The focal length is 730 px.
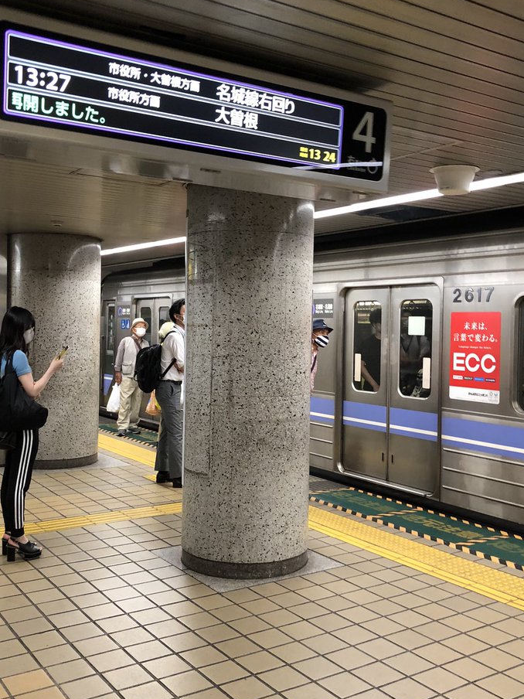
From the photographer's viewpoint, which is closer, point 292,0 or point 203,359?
point 292,0

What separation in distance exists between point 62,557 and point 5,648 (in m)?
1.56

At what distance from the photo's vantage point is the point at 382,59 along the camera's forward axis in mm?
3453

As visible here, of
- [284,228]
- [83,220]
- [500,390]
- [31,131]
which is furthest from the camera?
[83,220]

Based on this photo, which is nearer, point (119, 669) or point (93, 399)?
point (119, 669)

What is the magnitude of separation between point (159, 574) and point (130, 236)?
217 inches

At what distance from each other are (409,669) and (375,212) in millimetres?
4569

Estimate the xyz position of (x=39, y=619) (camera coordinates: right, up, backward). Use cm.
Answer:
(-131, -159, -427)

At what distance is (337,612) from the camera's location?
4.48 m

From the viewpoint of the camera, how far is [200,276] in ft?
16.6

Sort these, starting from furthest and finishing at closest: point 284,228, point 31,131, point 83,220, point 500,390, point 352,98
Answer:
point 83,220 > point 500,390 > point 284,228 > point 352,98 > point 31,131

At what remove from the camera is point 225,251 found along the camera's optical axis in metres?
4.93

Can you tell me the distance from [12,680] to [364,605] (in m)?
2.14

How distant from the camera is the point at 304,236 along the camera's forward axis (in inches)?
202

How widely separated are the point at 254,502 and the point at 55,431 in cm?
439

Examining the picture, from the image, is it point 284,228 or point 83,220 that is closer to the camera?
point 284,228

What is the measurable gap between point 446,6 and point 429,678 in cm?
312

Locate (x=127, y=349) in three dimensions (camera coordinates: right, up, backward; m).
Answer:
(-2.10, -0.01, -11.38)

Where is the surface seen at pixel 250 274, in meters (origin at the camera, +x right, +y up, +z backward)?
(-0.08, 0.51, -4.91)

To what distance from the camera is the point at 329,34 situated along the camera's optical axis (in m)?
3.21

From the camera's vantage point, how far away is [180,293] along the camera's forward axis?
38.9 ft

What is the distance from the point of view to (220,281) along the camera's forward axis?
16.2 ft

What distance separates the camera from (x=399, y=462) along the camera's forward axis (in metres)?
7.70
